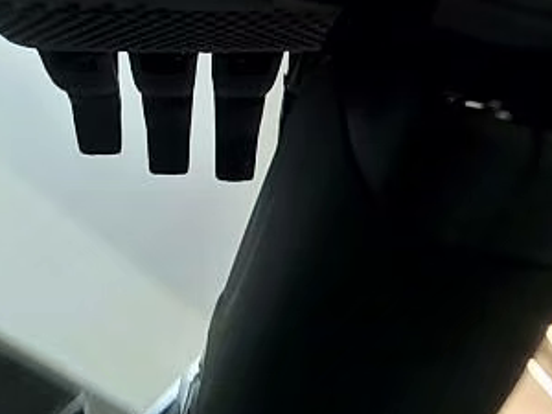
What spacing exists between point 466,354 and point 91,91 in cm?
10.2

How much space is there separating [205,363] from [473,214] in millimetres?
65

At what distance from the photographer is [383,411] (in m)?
0.085

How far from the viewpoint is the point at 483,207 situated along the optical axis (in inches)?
2.66

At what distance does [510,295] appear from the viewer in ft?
0.243

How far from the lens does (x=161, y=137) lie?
0.497ft

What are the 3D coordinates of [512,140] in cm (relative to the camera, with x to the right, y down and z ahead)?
(2.6, -0.7, 6.3)

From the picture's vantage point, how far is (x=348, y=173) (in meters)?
0.073

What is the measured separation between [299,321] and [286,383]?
0.040 feet

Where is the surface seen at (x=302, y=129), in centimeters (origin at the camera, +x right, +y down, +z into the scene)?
(0.4, -1.1, 7.8)

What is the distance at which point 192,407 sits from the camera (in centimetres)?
11.7

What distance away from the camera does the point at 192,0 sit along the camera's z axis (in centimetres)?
6.2

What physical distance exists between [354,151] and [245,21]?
2.4 cm

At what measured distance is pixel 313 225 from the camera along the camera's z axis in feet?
0.256

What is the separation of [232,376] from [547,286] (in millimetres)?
52

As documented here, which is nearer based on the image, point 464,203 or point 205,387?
point 464,203

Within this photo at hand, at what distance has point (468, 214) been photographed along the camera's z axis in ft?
0.224

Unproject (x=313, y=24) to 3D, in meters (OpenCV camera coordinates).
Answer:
(0.006, -0.026, 0.079)
